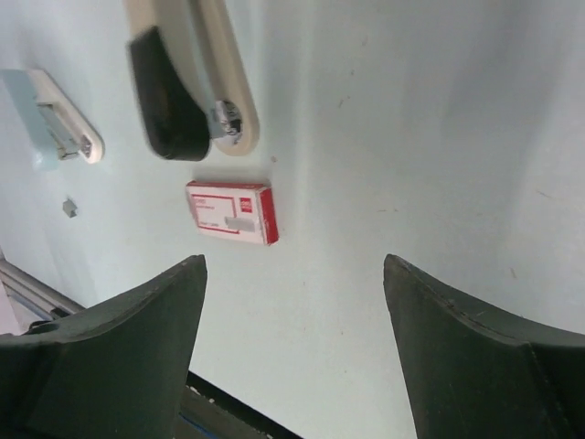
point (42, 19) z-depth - 31.9 cm
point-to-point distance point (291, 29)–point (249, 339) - 23.3 cm
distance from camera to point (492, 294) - 17.2 cm
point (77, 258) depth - 45.3 cm
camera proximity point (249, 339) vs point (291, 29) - point (291, 29)
